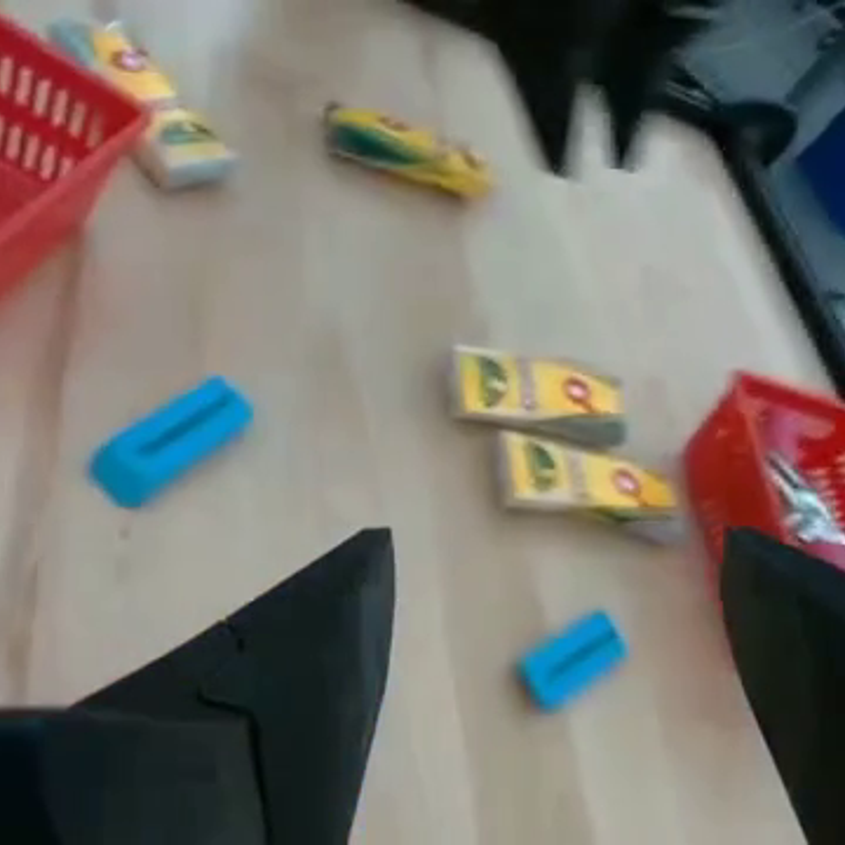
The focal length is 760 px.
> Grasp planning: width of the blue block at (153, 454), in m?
~0.023 meters
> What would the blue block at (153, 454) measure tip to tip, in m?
~0.058 meters
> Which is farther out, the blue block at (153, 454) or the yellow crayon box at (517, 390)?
The yellow crayon box
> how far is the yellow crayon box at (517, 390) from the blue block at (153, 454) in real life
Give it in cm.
~16.3 centimeters
